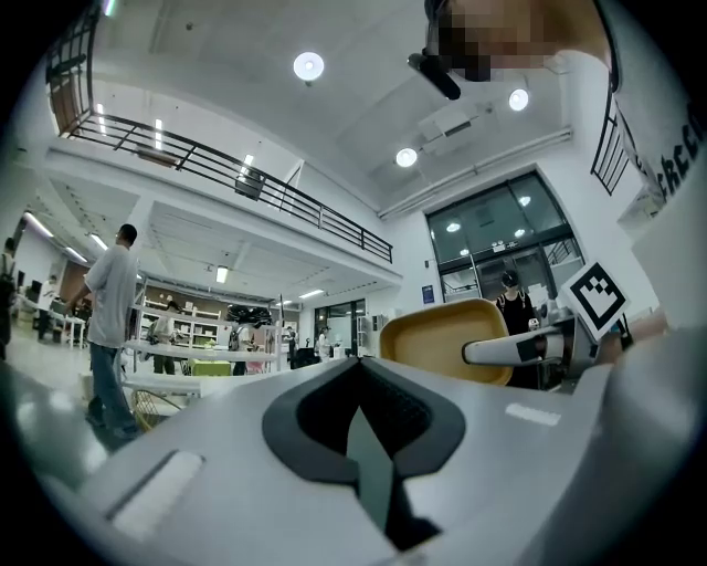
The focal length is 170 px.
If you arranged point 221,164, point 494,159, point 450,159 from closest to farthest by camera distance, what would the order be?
point 221,164
point 494,159
point 450,159

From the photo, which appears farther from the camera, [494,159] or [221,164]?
[494,159]

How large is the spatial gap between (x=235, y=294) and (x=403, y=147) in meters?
4.858

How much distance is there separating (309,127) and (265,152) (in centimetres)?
154.7

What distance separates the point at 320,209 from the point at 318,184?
0.876 metres

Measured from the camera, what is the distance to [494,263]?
126.36 inches

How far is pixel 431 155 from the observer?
11.611 feet

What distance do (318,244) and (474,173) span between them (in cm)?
433.1

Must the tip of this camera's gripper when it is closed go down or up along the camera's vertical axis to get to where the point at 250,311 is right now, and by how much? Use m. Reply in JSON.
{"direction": "down", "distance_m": 0.366}

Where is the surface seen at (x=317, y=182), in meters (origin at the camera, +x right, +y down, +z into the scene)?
(-0.890, -2.229, 3.501)

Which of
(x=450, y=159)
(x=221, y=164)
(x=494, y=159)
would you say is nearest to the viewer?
(x=221, y=164)

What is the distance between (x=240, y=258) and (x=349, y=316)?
3.788 metres

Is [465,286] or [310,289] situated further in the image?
[310,289]

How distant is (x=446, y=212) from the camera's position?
13.980 feet

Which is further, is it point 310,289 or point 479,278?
point 310,289

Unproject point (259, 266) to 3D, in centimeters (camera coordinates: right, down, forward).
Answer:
(-216.5, -27.7, 342.3)

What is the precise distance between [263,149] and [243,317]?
452.9cm

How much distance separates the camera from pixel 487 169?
319.4cm

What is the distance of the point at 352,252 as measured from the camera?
3231 millimetres

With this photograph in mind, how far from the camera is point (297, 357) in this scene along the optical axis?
2.114 meters

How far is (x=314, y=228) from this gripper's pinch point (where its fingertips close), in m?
2.772

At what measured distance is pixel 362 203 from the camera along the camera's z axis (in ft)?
15.096

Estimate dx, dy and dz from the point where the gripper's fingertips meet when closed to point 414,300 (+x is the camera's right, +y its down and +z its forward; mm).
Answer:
(1506, 484, 4057)

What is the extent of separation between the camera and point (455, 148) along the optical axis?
3.246 m

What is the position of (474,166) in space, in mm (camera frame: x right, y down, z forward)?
(2971, -2845, 3206)

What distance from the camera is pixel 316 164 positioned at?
11.046ft

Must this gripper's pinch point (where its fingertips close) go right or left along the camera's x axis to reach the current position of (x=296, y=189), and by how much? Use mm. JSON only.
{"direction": "left", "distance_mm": 1108}
